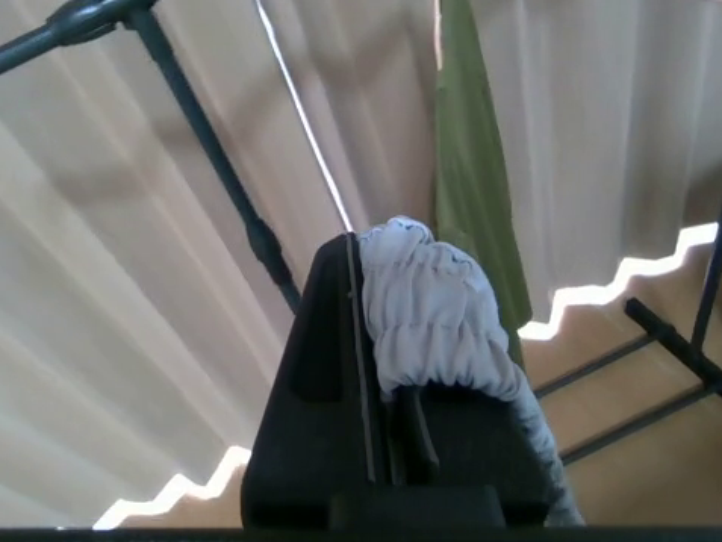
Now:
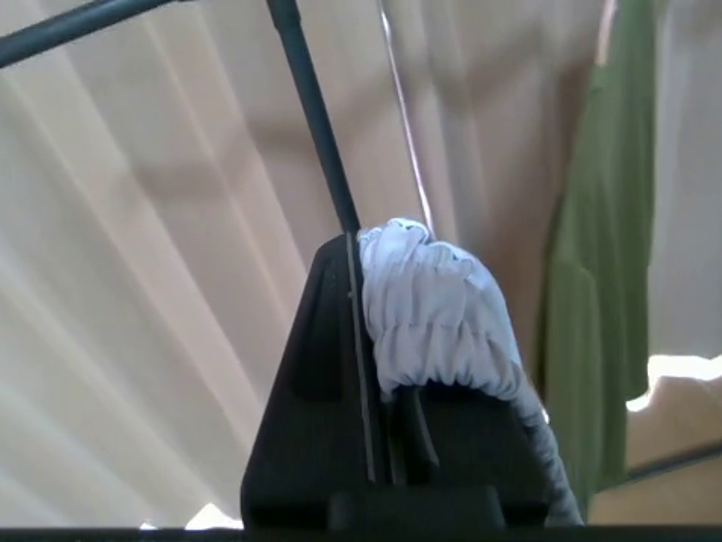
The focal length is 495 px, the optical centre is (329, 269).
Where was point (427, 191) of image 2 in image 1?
[331, 171]
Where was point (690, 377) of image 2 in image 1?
[590, 303]
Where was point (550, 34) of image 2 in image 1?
[417, 19]
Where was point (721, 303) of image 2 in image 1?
[608, 237]
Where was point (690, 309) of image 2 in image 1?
[578, 244]
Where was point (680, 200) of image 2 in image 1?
[553, 152]
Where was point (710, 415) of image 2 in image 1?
[605, 333]
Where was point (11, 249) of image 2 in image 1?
out of view
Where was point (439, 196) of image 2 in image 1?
[342, 171]
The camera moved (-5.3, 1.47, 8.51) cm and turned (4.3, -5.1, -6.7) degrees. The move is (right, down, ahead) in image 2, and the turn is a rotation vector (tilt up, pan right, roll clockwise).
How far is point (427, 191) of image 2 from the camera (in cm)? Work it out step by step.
In image 1: (331, 171)
Lens distortion: small
Without the rotation = (331, 171) rotated by (-4.3, 5.1, 6.7) degrees = (384, 212)
Disparity in x = 384 − 427 = -43 px
Pixels from centre = 384 − 329 = 55 px
Depth = (focal length × move right − pixels from centre × move ahead) ÷ disparity = (495 × (-5.3) − 55 × 8.51) ÷ (-43) = (-2623.5 − 468.05) ÷ (-43) = -3091.55 ÷ (-43) = 71.9 cm
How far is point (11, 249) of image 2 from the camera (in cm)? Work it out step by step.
In image 1: out of view, so can't triangulate
Depth by eye ≈ 62.2 cm
